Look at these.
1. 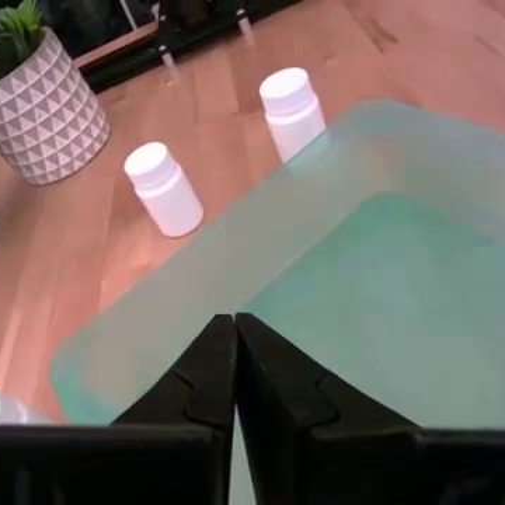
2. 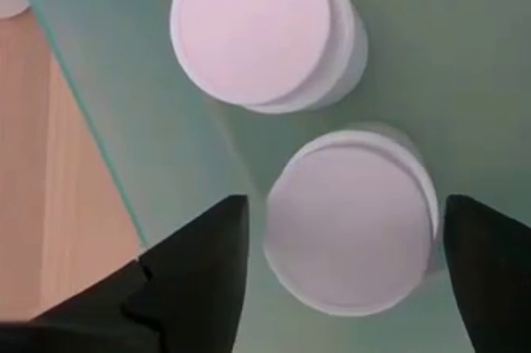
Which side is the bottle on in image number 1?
left

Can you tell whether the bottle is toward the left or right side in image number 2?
right

